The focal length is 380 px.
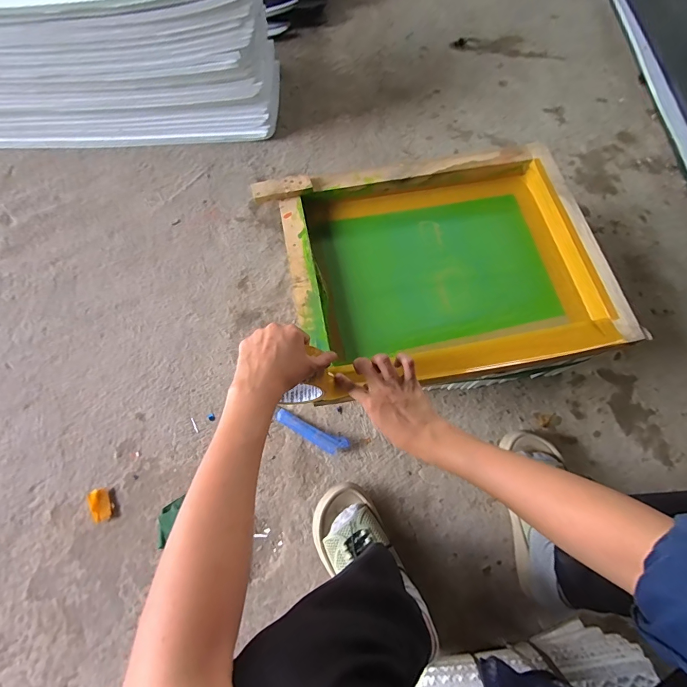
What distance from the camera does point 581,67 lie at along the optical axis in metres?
0.96

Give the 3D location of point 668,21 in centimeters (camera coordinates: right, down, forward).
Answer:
(84.5, -83.6, 98.5)

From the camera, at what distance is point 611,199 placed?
81.2 centimetres

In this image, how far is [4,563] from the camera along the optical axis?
0.58 meters

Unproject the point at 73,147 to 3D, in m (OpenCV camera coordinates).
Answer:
(-0.623, -0.452, 0.873)

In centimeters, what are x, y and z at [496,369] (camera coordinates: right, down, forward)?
(21.4, 3.7, 52.7)

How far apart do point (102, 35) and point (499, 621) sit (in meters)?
1.12

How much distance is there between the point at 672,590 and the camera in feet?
0.77

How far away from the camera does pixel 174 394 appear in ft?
2.23

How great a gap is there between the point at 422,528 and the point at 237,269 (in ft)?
1.92

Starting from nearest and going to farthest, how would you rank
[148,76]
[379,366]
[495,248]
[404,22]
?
[379,366]
[495,248]
[148,76]
[404,22]

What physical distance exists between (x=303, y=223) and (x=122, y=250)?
0.43 metres

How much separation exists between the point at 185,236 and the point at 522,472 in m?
0.75

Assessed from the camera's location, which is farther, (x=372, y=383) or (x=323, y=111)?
(x=323, y=111)

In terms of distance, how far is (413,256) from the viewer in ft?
2.02

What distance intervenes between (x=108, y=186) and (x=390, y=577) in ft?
3.07

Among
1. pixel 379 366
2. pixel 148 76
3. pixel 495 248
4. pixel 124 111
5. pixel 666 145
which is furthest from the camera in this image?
pixel 666 145

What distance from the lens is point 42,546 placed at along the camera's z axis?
0.59m

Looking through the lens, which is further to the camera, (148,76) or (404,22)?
(404,22)

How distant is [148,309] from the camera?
730mm

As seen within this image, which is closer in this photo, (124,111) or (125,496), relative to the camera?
(125,496)

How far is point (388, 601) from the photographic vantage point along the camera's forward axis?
15.24 inches

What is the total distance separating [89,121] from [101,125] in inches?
0.82
